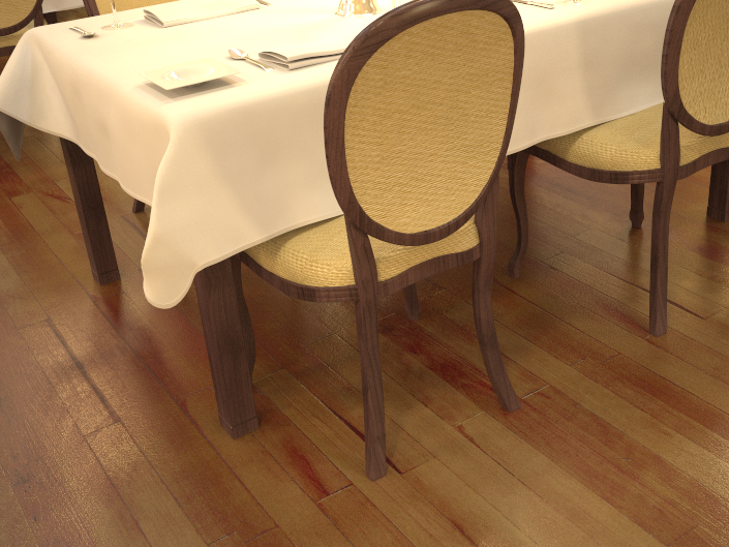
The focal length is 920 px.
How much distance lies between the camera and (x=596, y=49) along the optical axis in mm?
2143

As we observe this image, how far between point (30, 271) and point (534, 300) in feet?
5.06

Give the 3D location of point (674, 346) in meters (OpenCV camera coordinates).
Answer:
(0.75, 0.18, 2.21)

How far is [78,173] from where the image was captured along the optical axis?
2.57m

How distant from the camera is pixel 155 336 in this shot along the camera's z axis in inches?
96.6

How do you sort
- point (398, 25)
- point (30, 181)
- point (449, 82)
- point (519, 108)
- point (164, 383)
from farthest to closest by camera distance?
point (30, 181)
point (164, 383)
point (519, 108)
point (449, 82)
point (398, 25)

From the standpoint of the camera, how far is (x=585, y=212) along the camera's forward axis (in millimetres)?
2913

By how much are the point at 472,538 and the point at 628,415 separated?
50cm

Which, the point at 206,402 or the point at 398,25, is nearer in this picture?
the point at 398,25

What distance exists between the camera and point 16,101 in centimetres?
230

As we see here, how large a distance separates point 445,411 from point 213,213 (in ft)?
2.37

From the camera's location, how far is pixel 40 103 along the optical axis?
2349mm

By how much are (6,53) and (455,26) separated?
275 cm

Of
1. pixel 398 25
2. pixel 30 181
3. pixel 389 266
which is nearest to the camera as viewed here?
pixel 398 25

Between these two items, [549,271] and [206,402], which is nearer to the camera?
[206,402]

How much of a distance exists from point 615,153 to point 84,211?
1.47 metres

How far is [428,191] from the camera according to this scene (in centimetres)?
170

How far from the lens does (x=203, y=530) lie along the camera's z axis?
5.90 ft

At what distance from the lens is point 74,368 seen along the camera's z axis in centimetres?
235

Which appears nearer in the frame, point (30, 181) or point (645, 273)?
point (645, 273)

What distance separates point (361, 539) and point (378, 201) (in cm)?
64

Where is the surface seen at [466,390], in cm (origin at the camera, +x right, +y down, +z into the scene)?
(24, 27, 213)

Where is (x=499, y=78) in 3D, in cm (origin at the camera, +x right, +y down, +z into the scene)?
(25, -36, 168)
